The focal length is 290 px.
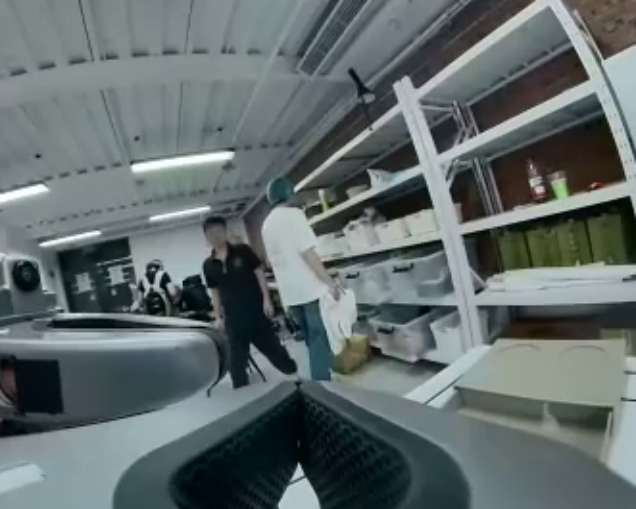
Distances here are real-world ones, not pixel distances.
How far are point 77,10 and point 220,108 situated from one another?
177.7 centimetres

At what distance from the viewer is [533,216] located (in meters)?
1.20

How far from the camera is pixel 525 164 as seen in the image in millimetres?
1661

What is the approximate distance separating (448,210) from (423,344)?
3.091 feet

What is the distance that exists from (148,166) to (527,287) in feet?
11.48

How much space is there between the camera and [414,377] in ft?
6.86

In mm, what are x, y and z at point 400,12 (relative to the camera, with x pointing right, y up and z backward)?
(608, 1676, -1623)

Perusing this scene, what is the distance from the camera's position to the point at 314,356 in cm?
190.0

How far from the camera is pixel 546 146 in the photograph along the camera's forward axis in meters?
1.51

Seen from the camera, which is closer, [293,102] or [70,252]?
[293,102]

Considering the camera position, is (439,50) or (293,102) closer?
(439,50)

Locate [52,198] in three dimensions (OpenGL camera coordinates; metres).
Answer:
(-3.884, 0.765, -3.259)

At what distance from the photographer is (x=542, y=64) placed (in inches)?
52.62

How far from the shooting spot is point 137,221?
4.91 meters

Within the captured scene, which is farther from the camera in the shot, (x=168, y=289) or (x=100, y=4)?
(x=168, y=289)

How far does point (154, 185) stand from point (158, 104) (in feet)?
7.32

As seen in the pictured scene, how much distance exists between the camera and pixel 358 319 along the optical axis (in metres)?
2.58
